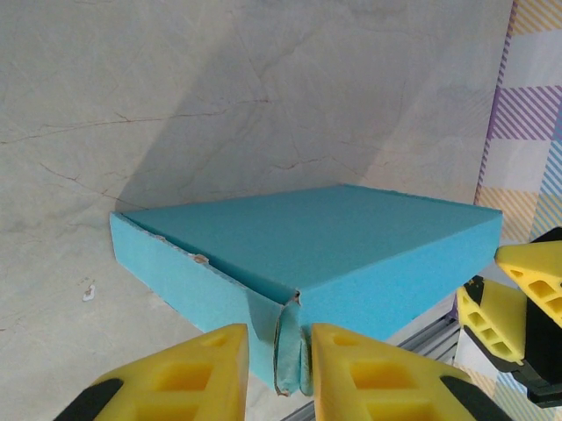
Operator: Say the depth of the spot at (149, 251). Round it.
Robot: ~15 centimeters.
Operator: What's the depth to the spot at (24, 333)? Round it.
Robot: ~16 centimeters.
Operator: Give the 3D distance separating the spot at (344, 63) and the spot at (96, 244). Round it.
Robot: ~23 centimeters.
Operator: Which is the far one, the spot at (367, 387) or the spot at (344, 63)?
Robot: The spot at (344, 63).
Operator: What distance separates the spot at (476, 96) from the camera? Round it.
Robot: ~50 centimeters.
